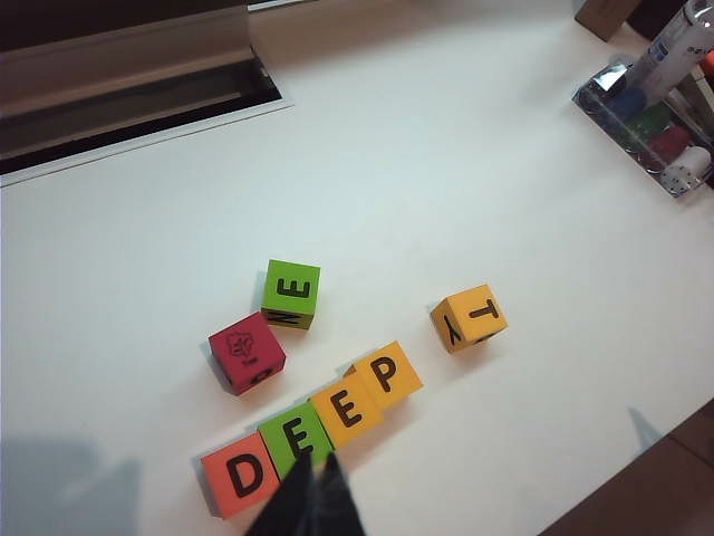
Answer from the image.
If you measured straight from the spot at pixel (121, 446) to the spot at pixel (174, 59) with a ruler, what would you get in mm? Approx. 444 mm
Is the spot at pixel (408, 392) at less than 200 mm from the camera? No
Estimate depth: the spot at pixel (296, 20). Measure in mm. Approx. 693 mm
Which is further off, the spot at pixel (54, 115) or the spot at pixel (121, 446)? The spot at pixel (54, 115)
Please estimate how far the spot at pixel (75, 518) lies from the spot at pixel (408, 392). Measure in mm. Approx. 299 mm
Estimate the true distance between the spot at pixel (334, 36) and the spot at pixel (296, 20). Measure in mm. Approx. 55 mm
